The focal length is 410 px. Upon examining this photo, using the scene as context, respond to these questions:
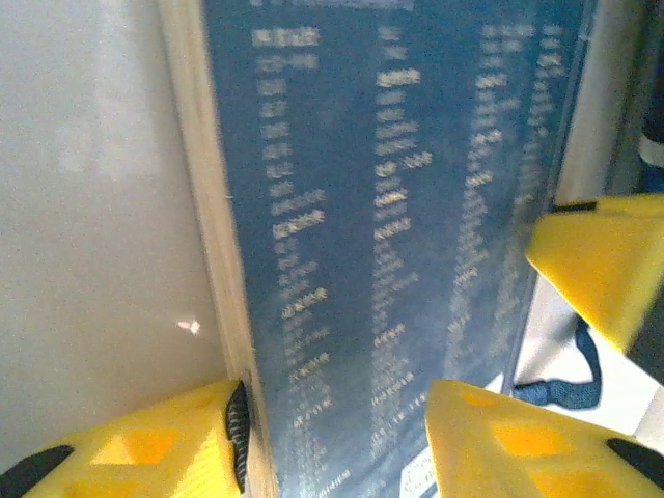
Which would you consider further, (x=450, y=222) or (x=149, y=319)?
(x=450, y=222)

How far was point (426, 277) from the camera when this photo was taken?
109 millimetres

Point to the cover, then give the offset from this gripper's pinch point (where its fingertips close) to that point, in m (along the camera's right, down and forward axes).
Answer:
(384, 228), offset (0.010, -0.039, -0.002)

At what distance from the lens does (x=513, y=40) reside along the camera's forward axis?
0.327 ft

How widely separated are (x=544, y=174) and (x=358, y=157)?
0.283ft

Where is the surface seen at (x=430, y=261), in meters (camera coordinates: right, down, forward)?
(0.025, 0.004, 0.107)

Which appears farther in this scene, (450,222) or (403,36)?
(450,222)

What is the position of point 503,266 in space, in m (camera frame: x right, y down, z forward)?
(0.058, 0.007, 0.138)

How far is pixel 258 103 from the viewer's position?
6.3 cm

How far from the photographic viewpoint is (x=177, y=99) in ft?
0.219

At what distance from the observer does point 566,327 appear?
0.753 feet

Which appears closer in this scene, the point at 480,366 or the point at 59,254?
the point at 59,254

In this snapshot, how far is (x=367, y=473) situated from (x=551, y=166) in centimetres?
11.6

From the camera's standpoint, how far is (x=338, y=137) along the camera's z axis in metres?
0.074

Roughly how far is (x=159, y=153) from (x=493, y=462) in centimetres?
7.1

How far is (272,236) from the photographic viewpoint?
7.2 centimetres

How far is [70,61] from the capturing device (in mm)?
57
